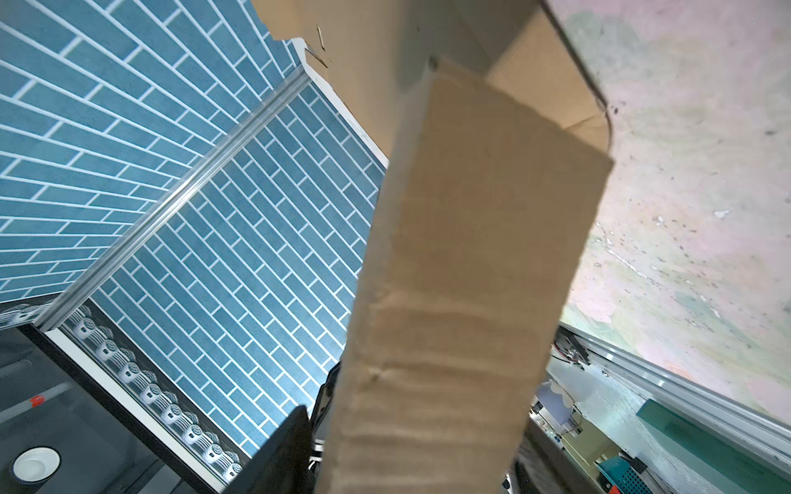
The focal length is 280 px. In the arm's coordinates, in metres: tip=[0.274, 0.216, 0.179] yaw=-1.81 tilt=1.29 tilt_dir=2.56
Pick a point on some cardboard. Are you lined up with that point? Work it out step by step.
Cardboard: pixel (377, 42)
Spot straight below the gripper: (776, 84)
Offset right in the picture ≈ -0.209 m
Offset up in the picture ≈ -0.202 m, after correcting for the viewing angle (in raw pixels, the point is above the landing spot)
Picture right, in the arm's axes = (cos(yaw), sin(yaw)) = (cos(-1.81), sin(-1.81)) = (-0.237, -0.972)
Picture up, in the arm's axes = (-sin(yaw), cos(yaw)) = (0.972, -0.237)
Move = offset right × picture right + offset up × picture up = -0.209 × (-0.237, -0.972) + (-0.202) × (0.972, -0.237) = (-0.147, 0.251) m
Target = tip + move = (0.274, 0.216) + (-0.147, 0.251) = (0.127, 0.467) m
Length of the move = √((-0.147)² + 0.251²) = 0.291 m
Lined up (within 0.02 m)? 0.291 ≥ 0.02, so no
